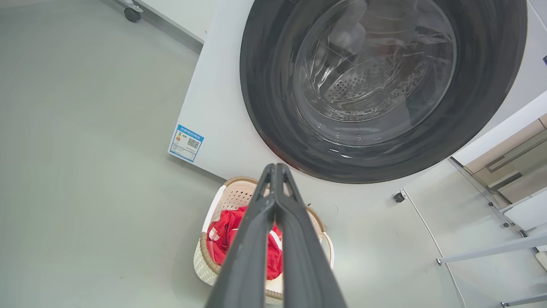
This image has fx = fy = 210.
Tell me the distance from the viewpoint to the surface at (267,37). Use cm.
36.7 centimetres

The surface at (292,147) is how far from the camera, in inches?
19.8 inches

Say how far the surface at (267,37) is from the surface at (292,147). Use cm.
23.5 centimetres

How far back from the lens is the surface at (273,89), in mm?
430 millimetres

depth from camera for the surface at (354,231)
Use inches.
36.7 inches

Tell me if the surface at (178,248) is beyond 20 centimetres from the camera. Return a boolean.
true

